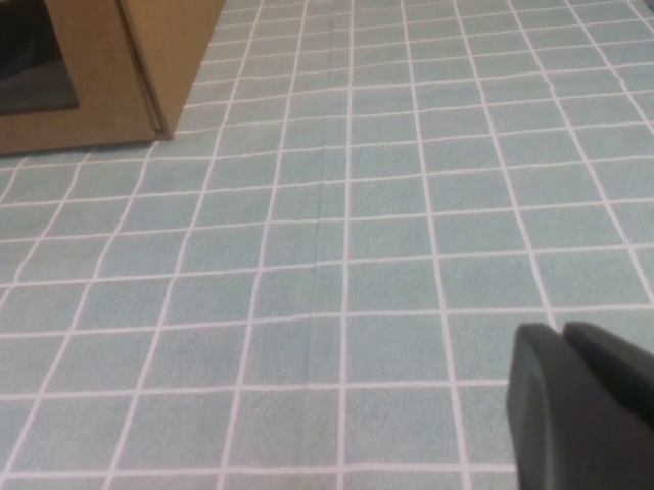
Q: Estimate depth: the spot at (649, 111). Answer in centimetres. Return JSON.
A: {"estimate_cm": 40}
Q: What's the distance from my viewpoint to the spot at (24, 243), in centimetres? Return JSON.
A: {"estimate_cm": 39}
Q: What distance is the spot at (548, 37) from the camera at, in centimetres? Return JSON.
A: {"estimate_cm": 50}
Q: how far apart the spot at (398, 206) and the spot at (548, 37)
Answer in centimetres. Return JSON.
A: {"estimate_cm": 24}
Q: Tell me if the spot at (551, 299) is beyond 71 cm from the camera. Return JSON.
A: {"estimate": false}
Q: The spot at (501, 444) — depth, in centimetres? Return JSON.
A: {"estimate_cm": 24}
